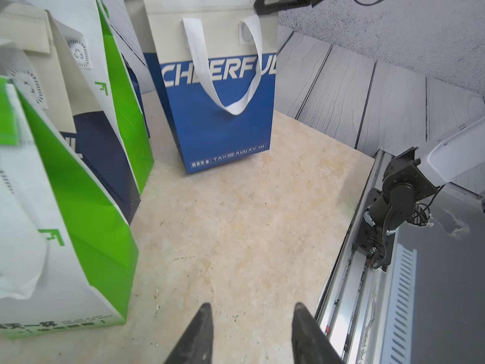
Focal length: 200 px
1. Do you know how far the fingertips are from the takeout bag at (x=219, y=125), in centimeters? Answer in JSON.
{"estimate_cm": 32.6}
